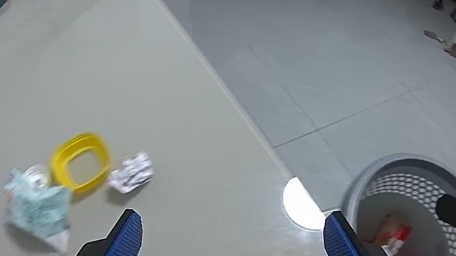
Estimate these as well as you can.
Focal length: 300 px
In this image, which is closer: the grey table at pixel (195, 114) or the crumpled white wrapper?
the crumpled white wrapper
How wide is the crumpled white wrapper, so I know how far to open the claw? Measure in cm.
3.4 cm
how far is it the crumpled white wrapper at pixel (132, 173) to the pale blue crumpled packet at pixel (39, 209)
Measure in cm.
11.0 cm
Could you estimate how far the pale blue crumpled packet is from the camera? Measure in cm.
24.7 cm
